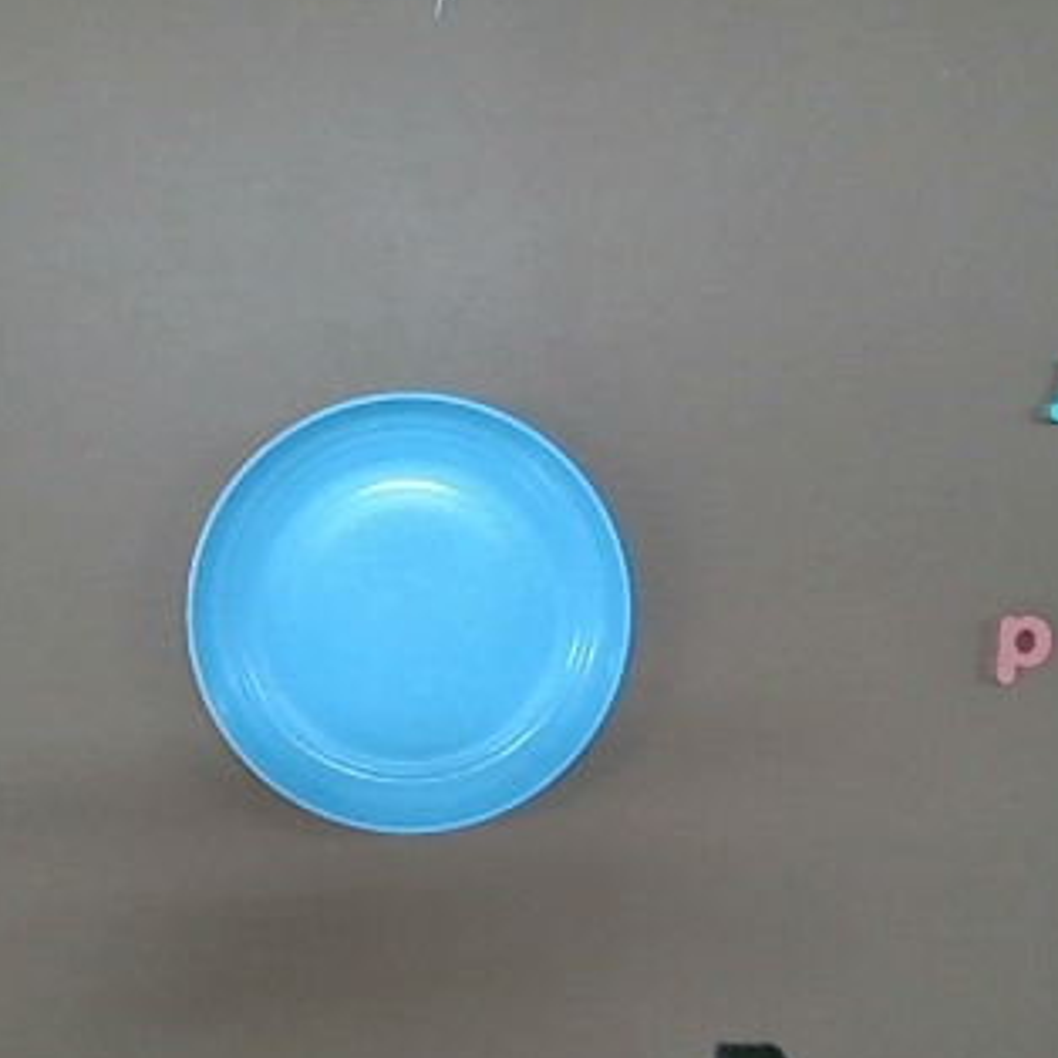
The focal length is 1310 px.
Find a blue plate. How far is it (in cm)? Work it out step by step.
Pixel: (409, 584)
Opposite edges: (190, 614), (628, 614)
Size in pixels = 628 − 190 = 438 px
Actual size ≈ 19.5 cm
Distance = focal length × actual size / size in pixels = 1310 × 19.5 / 438 = 58.3 cm
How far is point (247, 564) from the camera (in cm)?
58.6
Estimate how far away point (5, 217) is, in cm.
58.0
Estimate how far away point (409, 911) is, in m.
0.62
